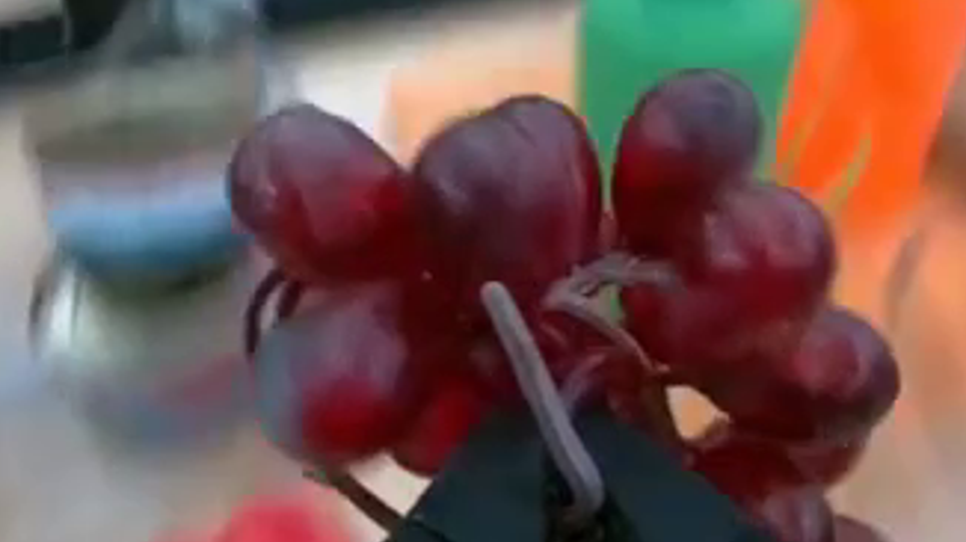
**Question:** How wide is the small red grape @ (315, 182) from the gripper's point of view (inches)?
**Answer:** 1.0 in

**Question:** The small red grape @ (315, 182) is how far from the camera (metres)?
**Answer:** 0.119 m

